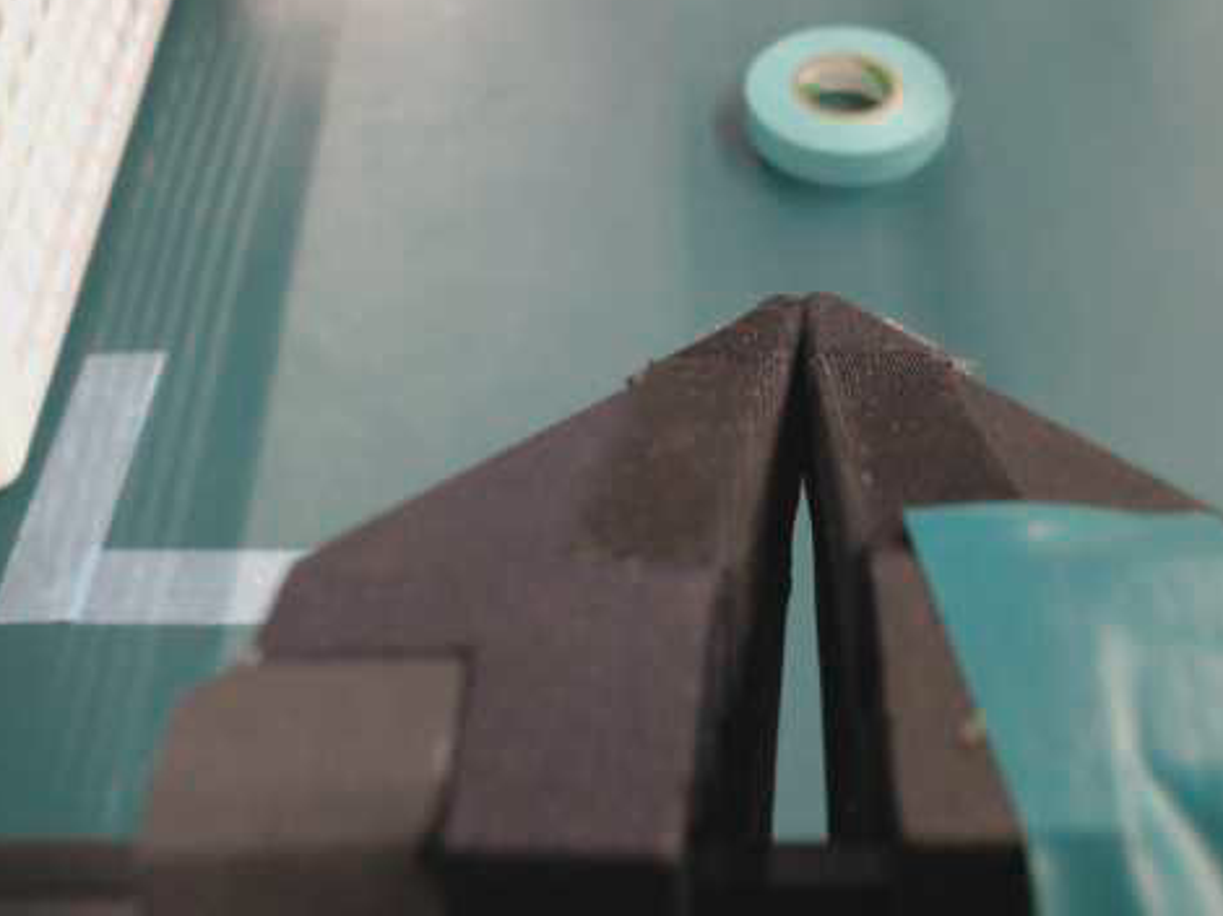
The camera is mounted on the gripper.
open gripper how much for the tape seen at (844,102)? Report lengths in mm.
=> 54mm
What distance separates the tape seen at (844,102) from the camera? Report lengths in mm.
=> 444mm
